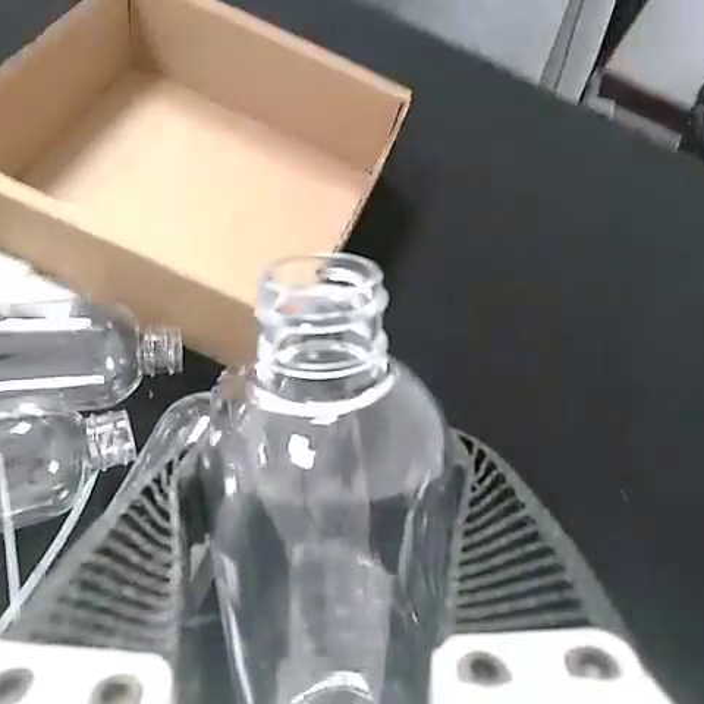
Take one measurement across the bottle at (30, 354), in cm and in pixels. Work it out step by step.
True span ~ 3.5 cm
Edges: (29, 303), (32, 397)
Span in pixels = sqrt((32 - 29)**2 + (397 - 303)**2) = 94 px
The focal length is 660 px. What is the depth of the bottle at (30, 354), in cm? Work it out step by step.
Depth = focal length * true span / span in pixels = 660 * 3.5 / 94 = 24.6 cm
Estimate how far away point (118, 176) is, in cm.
31.5
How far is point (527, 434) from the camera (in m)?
0.288
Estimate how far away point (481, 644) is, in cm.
7.8
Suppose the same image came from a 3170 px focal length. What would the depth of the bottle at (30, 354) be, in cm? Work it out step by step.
Depth = focal length * true span / span in pixels = 3170 * 3.5 / 94 = 118.0 cm
